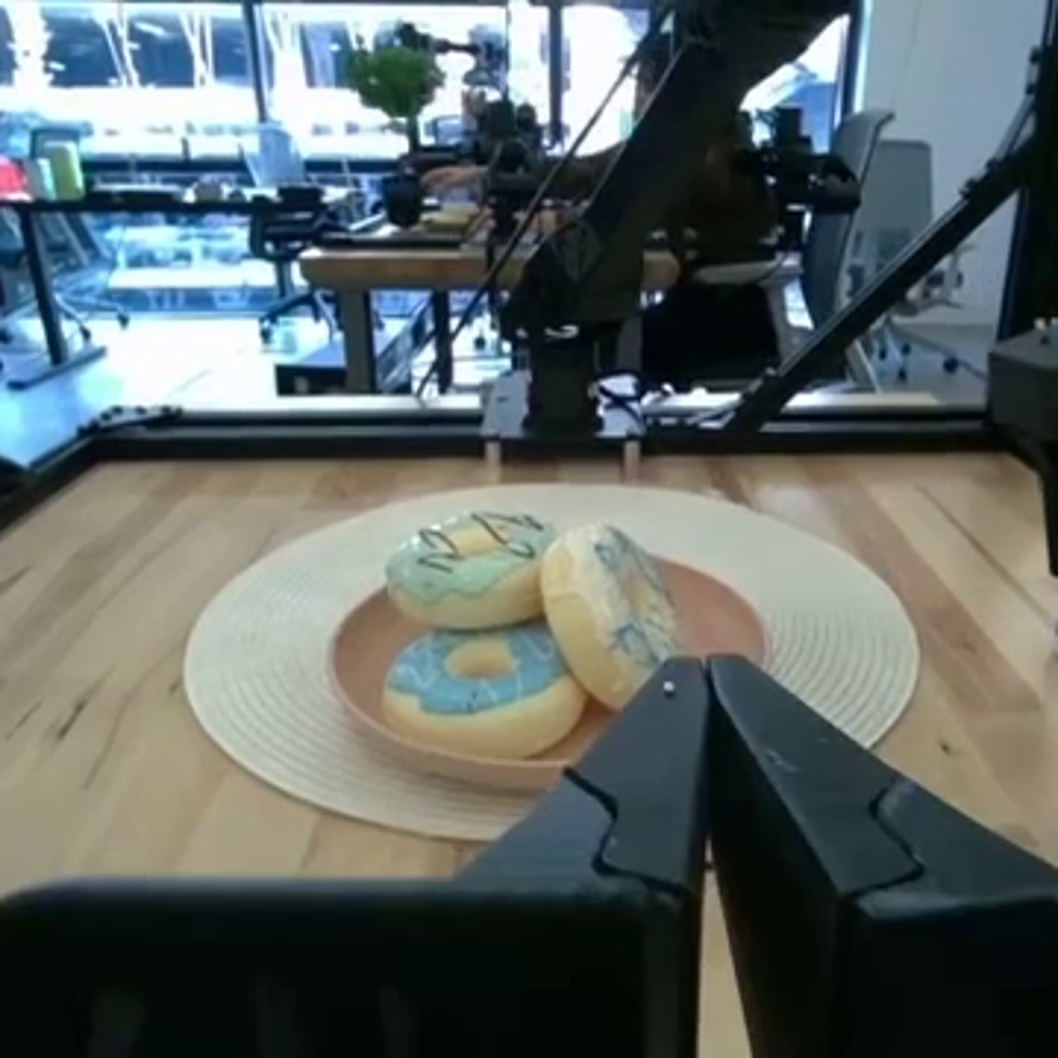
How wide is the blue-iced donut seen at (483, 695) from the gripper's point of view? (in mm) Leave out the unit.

77

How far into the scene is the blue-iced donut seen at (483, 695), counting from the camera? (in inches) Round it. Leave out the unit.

15

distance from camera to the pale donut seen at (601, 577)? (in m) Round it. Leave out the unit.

0.37

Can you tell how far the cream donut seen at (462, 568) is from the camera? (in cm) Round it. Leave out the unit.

40

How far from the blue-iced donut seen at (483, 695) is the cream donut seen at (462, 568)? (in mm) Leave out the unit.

61

